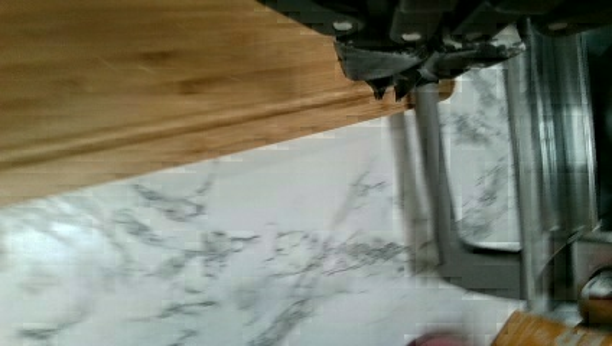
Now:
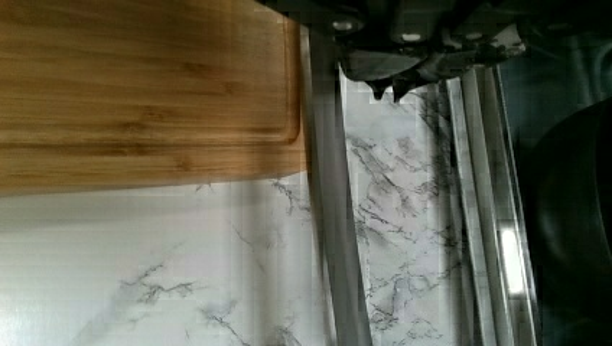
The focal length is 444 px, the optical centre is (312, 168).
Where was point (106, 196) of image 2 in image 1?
[334, 131]
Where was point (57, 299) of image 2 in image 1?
[321, 197]
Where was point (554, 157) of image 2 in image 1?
out of view
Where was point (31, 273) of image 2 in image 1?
[307, 183]
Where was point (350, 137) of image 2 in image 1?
hidden
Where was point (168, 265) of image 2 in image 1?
[370, 173]
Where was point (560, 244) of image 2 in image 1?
out of view
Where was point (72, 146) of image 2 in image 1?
[330, 103]
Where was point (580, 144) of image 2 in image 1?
out of view
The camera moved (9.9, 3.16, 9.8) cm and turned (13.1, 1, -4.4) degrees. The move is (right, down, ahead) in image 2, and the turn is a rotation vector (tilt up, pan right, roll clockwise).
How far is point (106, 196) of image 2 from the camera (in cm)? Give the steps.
Match in image 1: (334, 131)
Lens distortion: small
Without the rotation = (334, 131) rotated by (-13.1, -1, 4.4) degrees = (325, 234)
Shift in x = 325 − 106 = 219 px
Pixels from centre = 325 − 312 = 13 px
Depth = (focal length × move right − pixels from centre × move ahead) ÷ shift = (444 × 9.9 − 13 × 9.8) ÷ 219 = (4395.6 − 127.4) ÷ 219 = 4268.2 ÷ 219 = 19.5 cm
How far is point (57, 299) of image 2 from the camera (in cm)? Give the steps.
Match in image 1: (321, 197)
Lens distortion: small
Without the rotation = (321, 197) rotated by (-13.1, -1, 4.4) degrees = (307, 303)
Shift in x = 307 − 57 = 250 px
Pixels from centre = 307 − 312 = -5 px
Depth = (focal length × move right − pixels from centre × move ahead) ÷ shift = (444 × 9.9 − (-5) × 9.8) ÷ 250 = (4395.6 − (-49)) ÷ 250 = 4444.6 ÷ 250 = 17.8 cm
